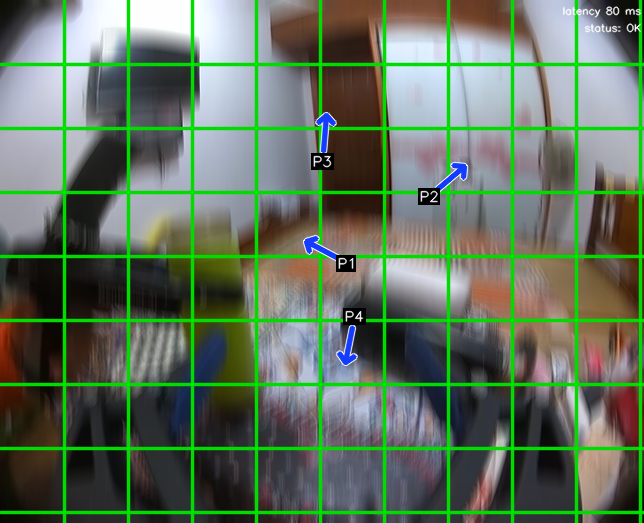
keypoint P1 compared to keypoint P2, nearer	keypoint P1
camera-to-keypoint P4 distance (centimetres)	27.3
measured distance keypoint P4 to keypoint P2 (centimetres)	205.2
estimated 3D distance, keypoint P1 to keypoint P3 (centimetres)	210.8
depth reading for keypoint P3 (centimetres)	252.7
